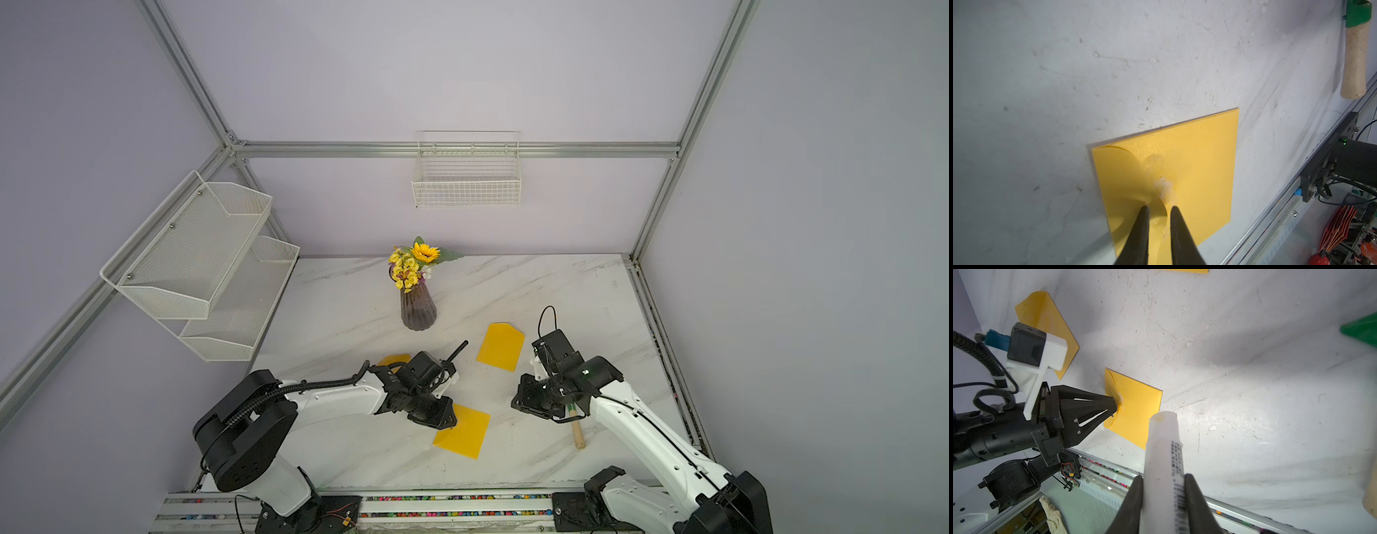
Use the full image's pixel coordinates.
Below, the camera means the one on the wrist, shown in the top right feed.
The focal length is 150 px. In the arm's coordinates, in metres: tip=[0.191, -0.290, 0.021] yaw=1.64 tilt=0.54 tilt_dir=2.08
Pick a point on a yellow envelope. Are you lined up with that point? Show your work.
Yellow envelope: at (1194, 160)
Going straight down, the gripper lands at: (1158, 209)
Error right in the image ≈ 0.031 m
Error up in the image ≈ 0.026 m
Image right, in the arm's axes = (cos(yaw), sin(yaw)) = (cos(1.64), sin(1.64)) = (-0.069, 0.998)
Image up, in the arm's axes = (-sin(yaw), cos(yaw)) = (-0.998, -0.069)
Move = error right * image right + error up * image up = 0.031 * (-0.069, 0.998) + 0.026 * (-0.998, -0.069) = (-0.028, 0.029) m
Goal = tip + move = (0.191, -0.290) + (-0.028, 0.029) = (0.163, -0.261) m
Distance to move = sqrt((-0.028)^2 + 0.029^2) = 0.040 m
Lined up (within 0.02 m)? 0.040 >= 0.02, so no
